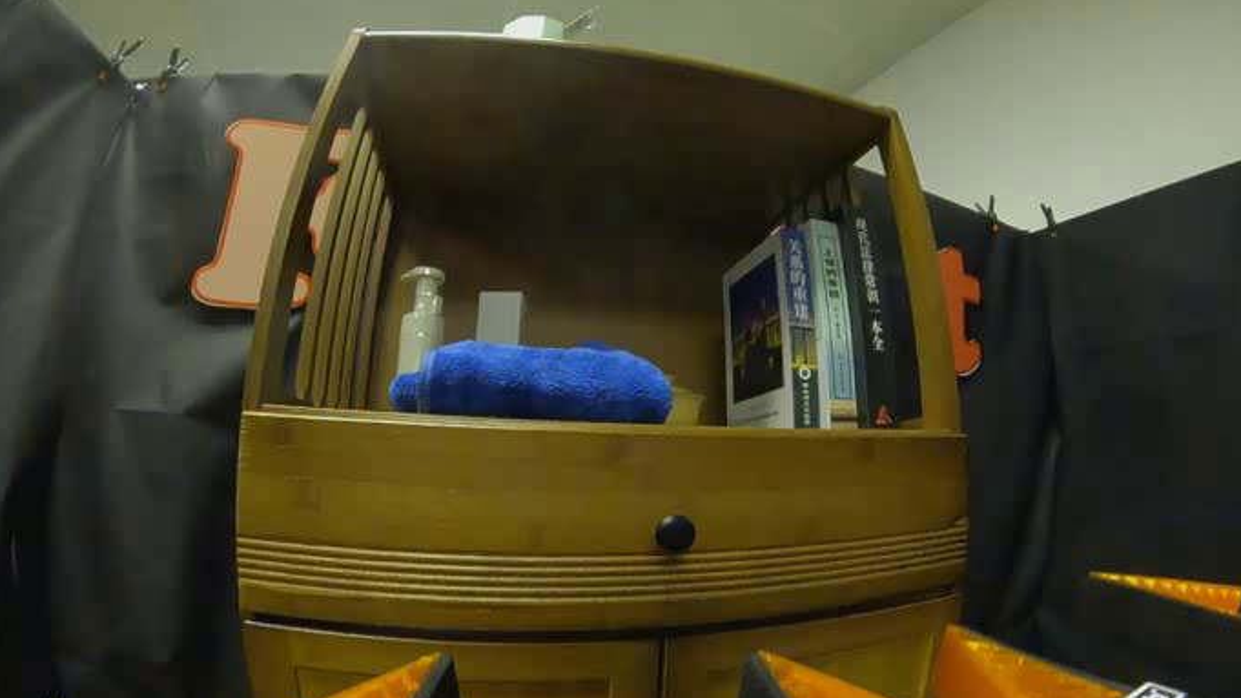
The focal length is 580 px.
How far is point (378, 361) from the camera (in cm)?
68.8
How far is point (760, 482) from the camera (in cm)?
35.6
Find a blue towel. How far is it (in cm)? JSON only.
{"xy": [593, 381], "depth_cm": 38.5}
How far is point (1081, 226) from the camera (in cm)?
82.9
